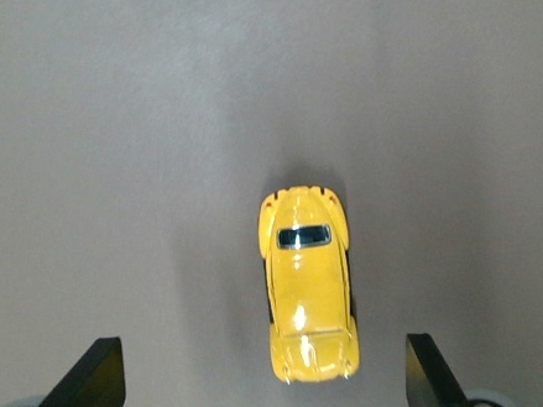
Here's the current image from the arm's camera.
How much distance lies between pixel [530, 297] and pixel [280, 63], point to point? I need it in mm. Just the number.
197
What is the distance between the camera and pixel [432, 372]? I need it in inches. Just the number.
4.9
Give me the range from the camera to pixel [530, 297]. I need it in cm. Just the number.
27.4
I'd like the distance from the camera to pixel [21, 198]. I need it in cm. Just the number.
27.3
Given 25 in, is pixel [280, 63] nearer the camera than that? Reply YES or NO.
YES.
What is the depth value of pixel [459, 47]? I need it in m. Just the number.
0.249
